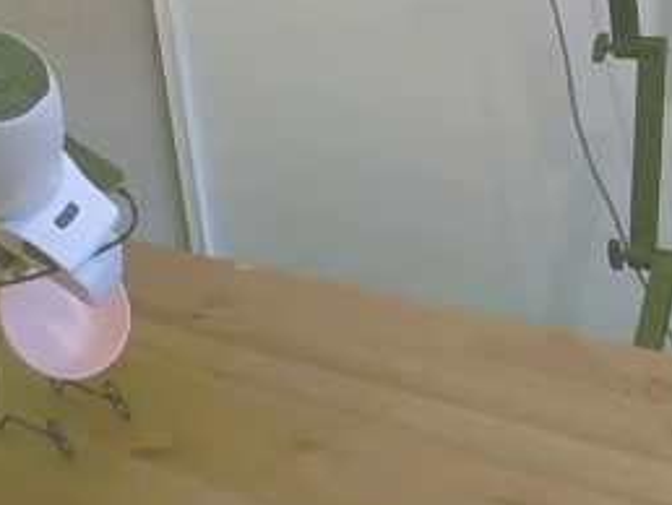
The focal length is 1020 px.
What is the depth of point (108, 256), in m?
0.784
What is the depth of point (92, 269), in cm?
77.4
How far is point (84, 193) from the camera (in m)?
0.765
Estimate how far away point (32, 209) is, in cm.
73.0
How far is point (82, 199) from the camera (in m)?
0.763
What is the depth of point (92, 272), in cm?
77.4
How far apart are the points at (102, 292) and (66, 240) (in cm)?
7.4
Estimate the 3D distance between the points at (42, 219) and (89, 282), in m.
0.065
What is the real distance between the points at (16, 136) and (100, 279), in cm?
18.5
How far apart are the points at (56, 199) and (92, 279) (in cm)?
7.2
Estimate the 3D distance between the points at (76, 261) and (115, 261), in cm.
5.4
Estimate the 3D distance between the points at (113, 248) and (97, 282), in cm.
2.8
